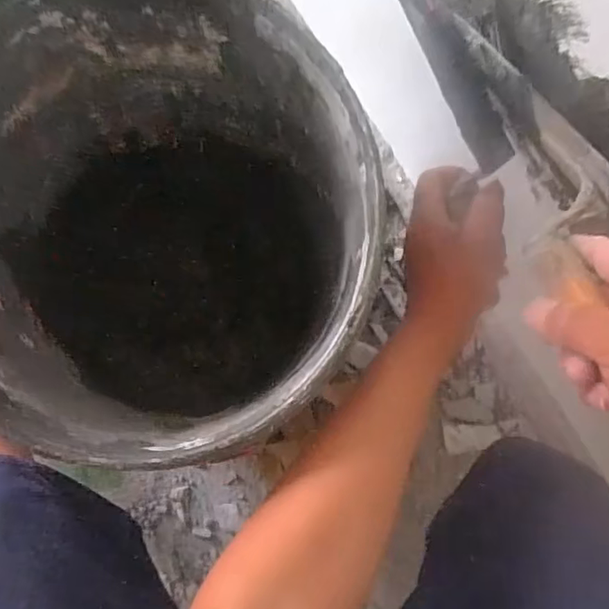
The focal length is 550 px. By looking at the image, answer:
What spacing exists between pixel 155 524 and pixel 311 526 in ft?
1.457

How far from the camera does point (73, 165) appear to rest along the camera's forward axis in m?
0.507

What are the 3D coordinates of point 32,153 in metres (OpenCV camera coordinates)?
(-0.229, -0.125, 0.459)

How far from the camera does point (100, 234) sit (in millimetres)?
551

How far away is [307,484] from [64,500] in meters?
0.214

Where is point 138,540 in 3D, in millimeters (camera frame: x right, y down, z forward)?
(-140, 200, 436)

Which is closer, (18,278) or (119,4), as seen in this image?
(119,4)

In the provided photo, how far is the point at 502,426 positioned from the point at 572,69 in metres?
0.480

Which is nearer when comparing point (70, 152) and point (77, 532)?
point (77, 532)

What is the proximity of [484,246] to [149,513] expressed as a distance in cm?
51.8

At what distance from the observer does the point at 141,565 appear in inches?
16.73

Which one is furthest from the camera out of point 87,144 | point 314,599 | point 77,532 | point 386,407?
point 87,144

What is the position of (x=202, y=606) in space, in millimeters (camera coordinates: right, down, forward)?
(-57, 168, 285)

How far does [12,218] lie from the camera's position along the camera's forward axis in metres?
0.458

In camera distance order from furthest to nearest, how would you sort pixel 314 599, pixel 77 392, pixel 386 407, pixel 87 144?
pixel 87 144, pixel 77 392, pixel 386 407, pixel 314 599

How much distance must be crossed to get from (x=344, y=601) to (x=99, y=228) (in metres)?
0.419

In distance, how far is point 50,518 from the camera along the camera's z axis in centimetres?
38.4

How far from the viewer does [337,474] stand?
12.74 inches

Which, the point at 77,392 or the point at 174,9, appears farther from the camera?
the point at 77,392

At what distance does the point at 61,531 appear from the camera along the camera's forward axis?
384mm

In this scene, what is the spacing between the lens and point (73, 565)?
0.378 metres

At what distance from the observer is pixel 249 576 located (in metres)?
0.287

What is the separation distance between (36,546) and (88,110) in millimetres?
356
